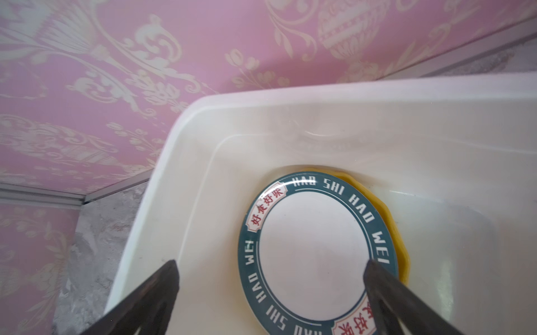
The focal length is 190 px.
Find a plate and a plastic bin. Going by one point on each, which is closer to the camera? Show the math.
Plate: pixel (314, 231), depth ≈ 23.8 cm
Plastic bin: pixel (435, 141), depth ≈ 12.8 cm
Depths: 12.8 < 23.8
Answer: plastic bin
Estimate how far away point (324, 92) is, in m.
0.127
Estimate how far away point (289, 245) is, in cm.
24.6
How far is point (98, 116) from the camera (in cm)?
31.5
